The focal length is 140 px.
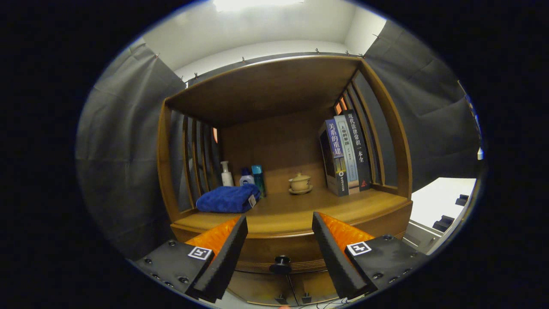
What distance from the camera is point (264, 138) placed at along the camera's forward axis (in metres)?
0.68

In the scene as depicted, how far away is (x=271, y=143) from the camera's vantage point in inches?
26.66

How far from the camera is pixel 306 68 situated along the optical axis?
287 mm

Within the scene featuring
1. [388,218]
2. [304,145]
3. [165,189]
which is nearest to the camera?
[388,218]

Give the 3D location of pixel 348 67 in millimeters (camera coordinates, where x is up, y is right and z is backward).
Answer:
(302, 198, -274)

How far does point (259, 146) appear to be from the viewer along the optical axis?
68.5cm

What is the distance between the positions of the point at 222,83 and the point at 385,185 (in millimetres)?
524

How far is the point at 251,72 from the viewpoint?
11.05 inches

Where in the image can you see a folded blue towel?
(227, 200)

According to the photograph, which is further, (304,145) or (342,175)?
(304,145)

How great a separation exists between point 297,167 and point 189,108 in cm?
53.8

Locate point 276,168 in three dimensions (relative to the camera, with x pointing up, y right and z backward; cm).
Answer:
(-4.6, -1.1, -67.4)

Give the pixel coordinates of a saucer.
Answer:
[300,192]

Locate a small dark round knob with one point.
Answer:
[281,263]

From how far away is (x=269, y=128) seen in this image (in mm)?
677

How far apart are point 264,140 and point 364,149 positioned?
1.526ft

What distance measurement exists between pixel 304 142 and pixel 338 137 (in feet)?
1.01

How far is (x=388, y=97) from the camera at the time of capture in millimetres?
197

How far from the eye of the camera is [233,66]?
1.16 meters

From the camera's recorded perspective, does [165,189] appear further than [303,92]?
No
